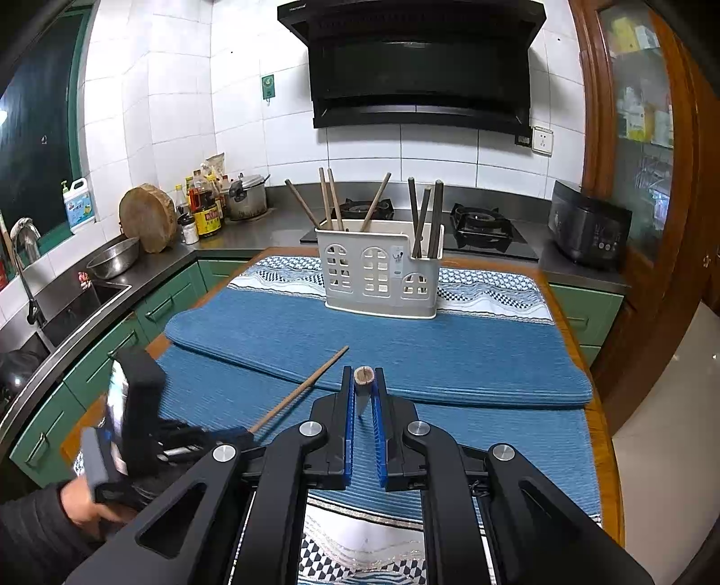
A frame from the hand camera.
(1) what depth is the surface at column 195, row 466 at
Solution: roughly 5.8 centimeters
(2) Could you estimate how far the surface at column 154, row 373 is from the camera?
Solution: roughly 14.1 centimeters
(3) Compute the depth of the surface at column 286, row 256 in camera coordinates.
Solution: roughly 70.1 centimeters
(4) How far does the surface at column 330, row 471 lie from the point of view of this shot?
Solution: roughly 6.6 centimeters
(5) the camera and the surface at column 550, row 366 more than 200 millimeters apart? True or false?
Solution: true
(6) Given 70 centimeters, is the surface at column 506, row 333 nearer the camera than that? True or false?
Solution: true
